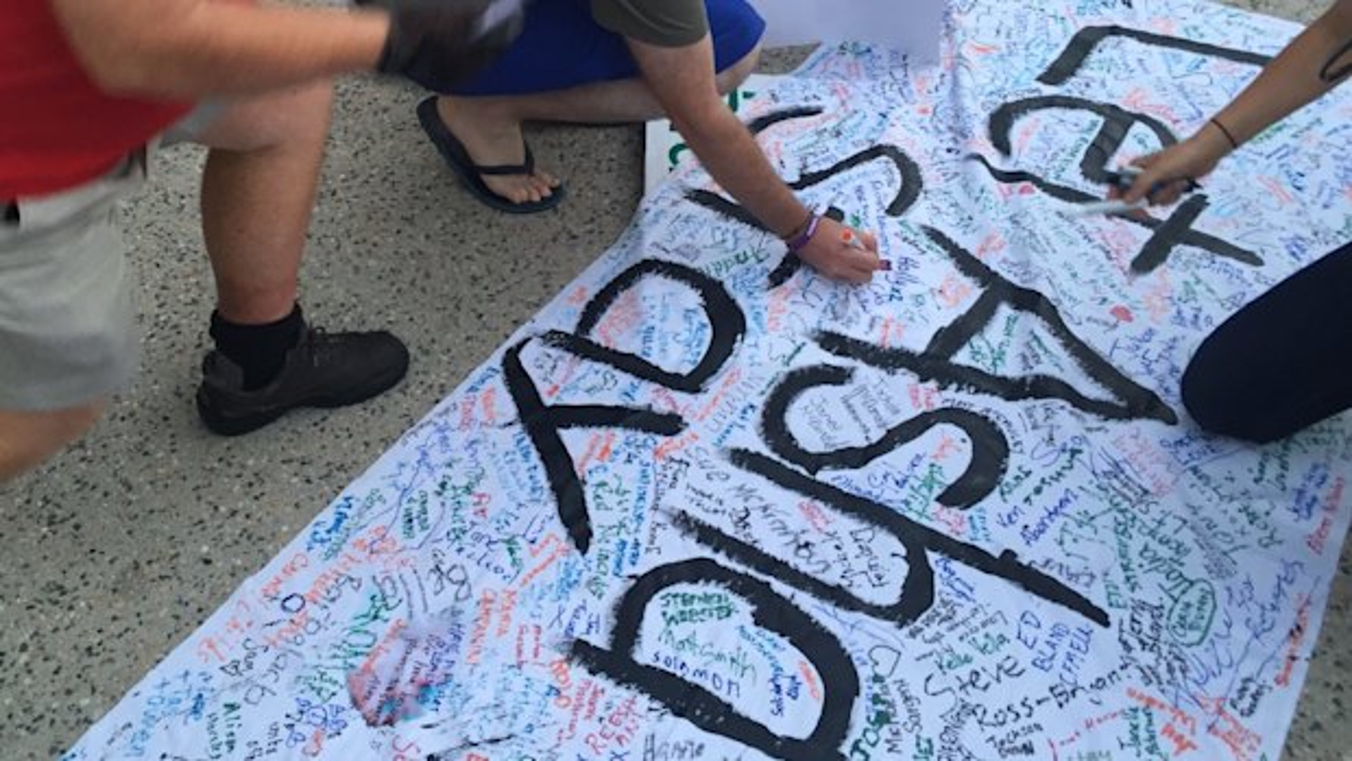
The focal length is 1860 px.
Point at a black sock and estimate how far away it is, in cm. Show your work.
Location: (258, 345)
Endpoints: (219, 349), (299, 339)
Apparent span = sqrt((299 - 219)**2 + (349 - 339)**2) = 81 px
Real span ~ 10.5 cm
Distance = focal length * real span / apparent span = 1860 * 10.5 / 81 = 241.1 cm
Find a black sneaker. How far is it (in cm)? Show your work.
Location: (302, 380)
Endpoints: (197, 406), (406, 352)
Apparent span = sqrt((406 - 197)**2 + (406 - 352)**2) = 216 px
Real span ~ 28.8 cm
Distance = focal length * real span / apparent span = 1860 * 28.8 / 216 = 248.0 cm
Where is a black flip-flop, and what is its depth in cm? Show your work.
Location: (476, 171)
Endpoints: (419, 121), (544, 210)
Apparent span = sqrt((544 - 419)**2 + (210 - 121)**2) = 153 px
Real span ~ 22.8 cm
Distance = focal length * real span / apparent span = 1860 * 22.8 / 153 = 277.2 cm
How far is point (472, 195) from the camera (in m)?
2.782
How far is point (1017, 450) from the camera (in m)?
2.420
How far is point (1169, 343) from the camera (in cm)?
253.7
